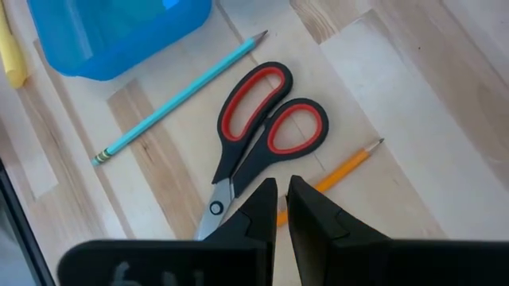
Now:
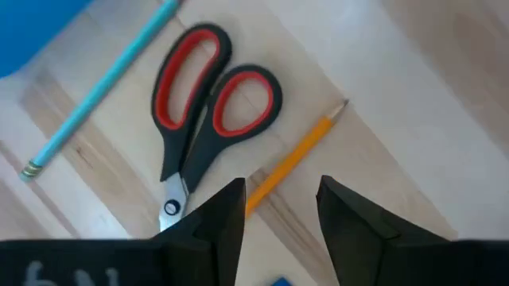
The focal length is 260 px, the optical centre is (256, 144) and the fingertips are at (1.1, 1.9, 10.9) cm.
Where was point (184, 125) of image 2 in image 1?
[242, 139]
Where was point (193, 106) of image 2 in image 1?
[253, 125]
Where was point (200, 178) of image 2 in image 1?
[246, 186]
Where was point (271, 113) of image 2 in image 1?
[317, 140]
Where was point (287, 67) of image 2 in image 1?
[335, 106]
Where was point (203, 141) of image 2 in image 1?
[256, 154]
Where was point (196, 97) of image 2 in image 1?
[256, 118]
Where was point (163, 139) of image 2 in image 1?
[222, 147]
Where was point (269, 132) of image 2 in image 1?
[311, 156]
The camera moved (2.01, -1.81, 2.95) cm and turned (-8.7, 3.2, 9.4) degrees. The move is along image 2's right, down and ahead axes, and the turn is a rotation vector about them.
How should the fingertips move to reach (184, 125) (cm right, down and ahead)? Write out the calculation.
In image 1: (242, 139)
Lens distortion: small
Without the rotation = (242, 139) rotated by (8.7, -3.2, -9.4) degrees = (223, 103)
Parallax in x = 223 - 184 = 39 px
Pixels from centre = 223 - 256 = -33 px
Depth = (focal length * move right - pixels from centre * move ahead) / parallax = (260 * 2.01 - (-33) * 2.95) / 39 = (522.6 - (-97.35)) / 39 = 619.95 / 39 = 15.9 cm
Right of the camera = (x - centre x) * depth / focal length = (184 - 256) * 15.9 / 260 = -4.4 cm
Down from the camera = (y - centre y) * depth / focal length = (125 - 144) * 15.9 / 260 = -1.2 cm
Offset = (right, down, depth) - fingertips = (-4.4, -1.2, 15.9) - (1.1, 1.9, 10.9) = (-5.5, -3.1, 5.0) cm
If I closed now, would that point be between the fingertips? no
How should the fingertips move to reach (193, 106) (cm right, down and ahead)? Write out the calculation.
In image 1: (253, 125)
Lens distortion: small
Without the rotation = (253, 125) rotated by (8.7, -3.2, -9.4) degrees = (232, 87)
Parallax in x = 232 - 193 = 39 px
Pixels from centre = 232 - 256 = -24 px
Depth = (focal length * move right - pixels from centre * move ahead) / parallax = (260 * 2.01 - (-24) * 2.95) / 39 = (522.6 - (-70.8)) / 39 = 593.4 / 39 = 15.2 cm
Right of the camera = (x - centre x) * depth / focal length = (193 - 256) * 15.2 / 260 = -3.7 cm
Down from the camera = (y - centre y) * depth / focal length = (106 - 144) * 15.2 / 260 = -2.2 cm
Offset = (right, down, depth) - fingertips = (-3.7, -2.2, 15.2) - (1.1, 1.9, 10.9) = (-4.8, -4.1, 4.3) cm
If I closed now, would that point be between the fingertips? no
